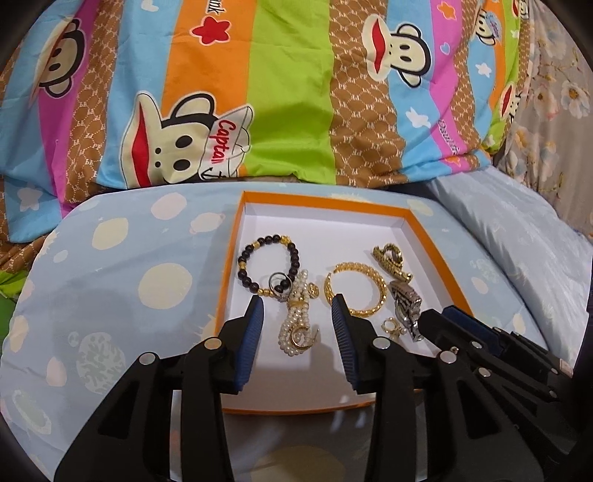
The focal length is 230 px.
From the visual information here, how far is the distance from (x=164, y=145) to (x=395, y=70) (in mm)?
482

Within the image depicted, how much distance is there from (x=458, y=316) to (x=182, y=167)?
37.7 cm

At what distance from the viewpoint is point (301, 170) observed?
13.89 inches

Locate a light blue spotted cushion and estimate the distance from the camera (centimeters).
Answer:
(111,296), 14.7 centimeters

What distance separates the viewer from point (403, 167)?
37.1 cm

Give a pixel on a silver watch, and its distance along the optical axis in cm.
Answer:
[406, 300], 18.4 cm

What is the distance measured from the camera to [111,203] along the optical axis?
9.37 inches

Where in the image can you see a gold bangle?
[355, 292]

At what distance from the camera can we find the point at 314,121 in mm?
345

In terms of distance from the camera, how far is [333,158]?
1.140ft

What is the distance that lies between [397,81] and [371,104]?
0.117 m

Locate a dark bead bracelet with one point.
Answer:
[267, 263]

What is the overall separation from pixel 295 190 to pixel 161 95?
0.833 ft

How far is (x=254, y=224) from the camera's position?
0.246m

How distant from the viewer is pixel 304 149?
0.341 meters

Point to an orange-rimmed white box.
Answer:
[234,259]

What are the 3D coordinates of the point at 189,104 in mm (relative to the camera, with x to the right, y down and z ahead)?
(-159, -204, 269)

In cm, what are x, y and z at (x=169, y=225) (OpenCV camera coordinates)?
(-13.9, -1.7, 22.4)

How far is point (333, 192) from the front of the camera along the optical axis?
328 mm

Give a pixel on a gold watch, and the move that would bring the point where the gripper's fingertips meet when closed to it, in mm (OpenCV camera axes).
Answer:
[392, 259], offset (100, -15, 92)

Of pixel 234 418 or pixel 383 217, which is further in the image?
pixel 383 217

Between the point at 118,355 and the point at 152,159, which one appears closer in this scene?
the point at 118,355
